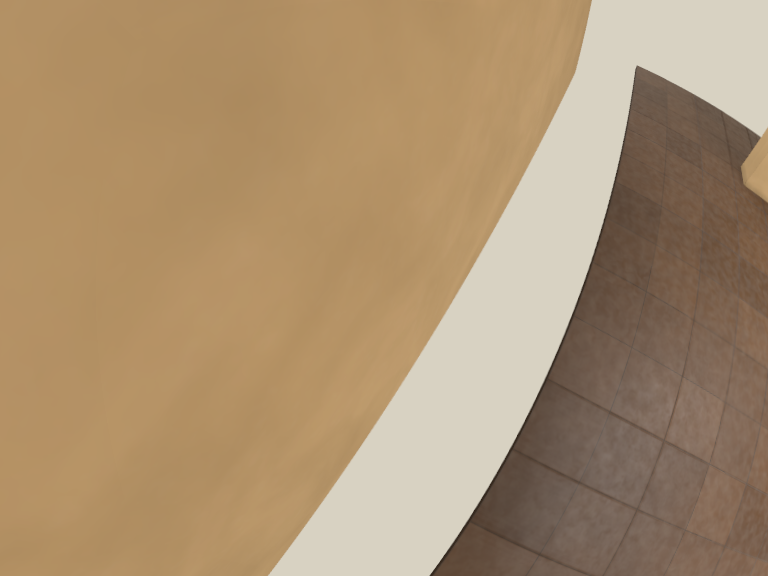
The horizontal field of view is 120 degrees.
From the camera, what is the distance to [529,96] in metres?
1.063

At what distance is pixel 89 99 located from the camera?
0.132 meters

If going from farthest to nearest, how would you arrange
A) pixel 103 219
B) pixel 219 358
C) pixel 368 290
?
pixel 368 290 > pixel 219 358 > pixel 103 219

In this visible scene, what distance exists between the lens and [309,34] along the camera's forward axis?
0.794 feet

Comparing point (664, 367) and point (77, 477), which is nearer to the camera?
point (77, 477)

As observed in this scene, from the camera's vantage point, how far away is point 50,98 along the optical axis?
0.112 m

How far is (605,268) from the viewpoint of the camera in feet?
4.776

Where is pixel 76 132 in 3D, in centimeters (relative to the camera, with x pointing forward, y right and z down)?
(13.5, -16.5, -8.3)

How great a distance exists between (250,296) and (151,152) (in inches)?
7.30

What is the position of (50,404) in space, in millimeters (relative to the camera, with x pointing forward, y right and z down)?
(175, -237, 83)

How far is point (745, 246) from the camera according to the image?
1406 mm

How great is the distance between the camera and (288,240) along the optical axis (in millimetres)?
360

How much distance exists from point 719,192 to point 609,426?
5.806ft

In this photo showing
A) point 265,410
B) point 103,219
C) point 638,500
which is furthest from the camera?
point 638,500

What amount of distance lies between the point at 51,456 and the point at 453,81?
26.66 inches

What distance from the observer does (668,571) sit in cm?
82.0

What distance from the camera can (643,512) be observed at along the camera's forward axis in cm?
97.0

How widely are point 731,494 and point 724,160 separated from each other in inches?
86.78

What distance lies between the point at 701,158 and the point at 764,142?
542mm

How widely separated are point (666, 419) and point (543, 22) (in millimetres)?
1520

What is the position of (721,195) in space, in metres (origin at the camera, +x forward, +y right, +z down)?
(1.581, 2.148, -0.589)

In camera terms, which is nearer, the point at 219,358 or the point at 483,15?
the point at 219,358

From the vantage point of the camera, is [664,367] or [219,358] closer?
[219,358]
